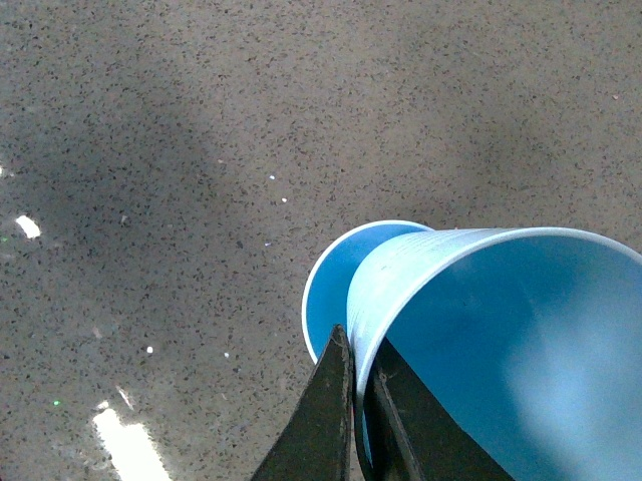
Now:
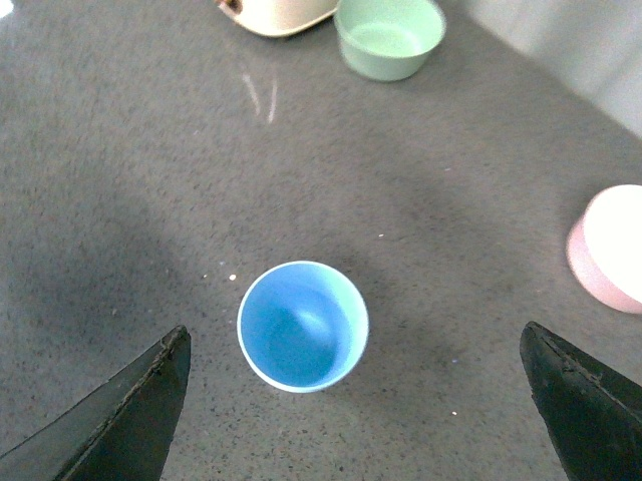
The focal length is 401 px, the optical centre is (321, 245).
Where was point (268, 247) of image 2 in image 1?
[338, 165]
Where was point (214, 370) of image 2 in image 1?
[243, 320]
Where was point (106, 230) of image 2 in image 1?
[123, 103]
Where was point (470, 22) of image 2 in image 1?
out of view
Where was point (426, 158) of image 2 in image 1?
[585, 74]
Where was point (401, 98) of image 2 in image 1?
out of view
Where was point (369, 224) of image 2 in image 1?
[483, 159]
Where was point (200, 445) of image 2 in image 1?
[214, 410]
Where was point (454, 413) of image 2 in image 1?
hidden
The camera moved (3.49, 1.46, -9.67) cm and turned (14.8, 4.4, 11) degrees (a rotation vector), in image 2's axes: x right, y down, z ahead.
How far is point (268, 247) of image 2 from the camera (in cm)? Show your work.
Same point in image 1: (338, 165)
Lens distortion: small
Without the rotation = (338, 165) rotated by (-14.8, -4.4, -11) degrees = (302, 270)
Shift in x = 302 − 268 = 34 px
Pixels from centre = 302 − 321 = -19 px
Depth = (focal length × move right − pixels from centre × move ahead) ÷ shift = (401 × 3.49 − (-19) × (-9.67)) ÷ 34 = (1399.49 − 183.73) ÷ 34 = 1215.76 ÷ 34 = 35.8 cm
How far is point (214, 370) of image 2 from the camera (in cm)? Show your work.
Same point in image 1: (243, 320)
Lens distortion: small
Without the rotation = (243, 320) rotated by (-14.8, -4.4, -11) degrees = (230, 456)
Shift in y = 456 − 370 = 86 px
Pixels from centre = 456 − 245 = 211 px
Depth = (focal length × move down − pixels from centre × move ahead) ÷ shift = (401 × 1.46 − 211 × (-9.67)) ÷ 86 = (585.46 − (-2040.37)) ÷ 86 = 2625.83 ÷ 86 = 30.5 cm
